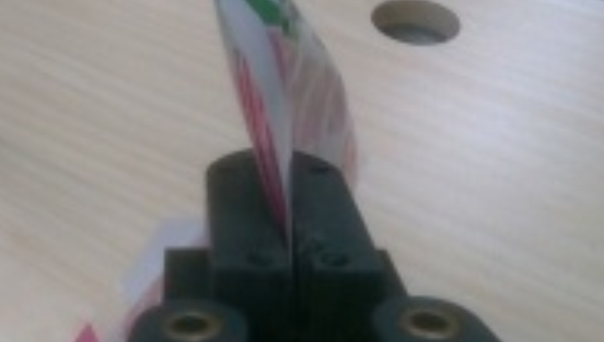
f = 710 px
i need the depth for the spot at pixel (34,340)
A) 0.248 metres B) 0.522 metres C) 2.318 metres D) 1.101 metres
A) 0.248 metres
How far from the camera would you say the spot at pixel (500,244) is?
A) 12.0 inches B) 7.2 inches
A) 12.0 inches
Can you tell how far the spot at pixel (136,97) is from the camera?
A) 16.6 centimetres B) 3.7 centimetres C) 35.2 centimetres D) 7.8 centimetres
C) 35.2 centimetres
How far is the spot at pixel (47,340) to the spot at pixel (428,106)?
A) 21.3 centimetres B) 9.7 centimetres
A) 21.3 centimetres
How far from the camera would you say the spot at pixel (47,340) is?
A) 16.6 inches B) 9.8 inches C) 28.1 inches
B) 9.8 inches
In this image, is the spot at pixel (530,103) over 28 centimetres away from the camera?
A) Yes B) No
A) Yes
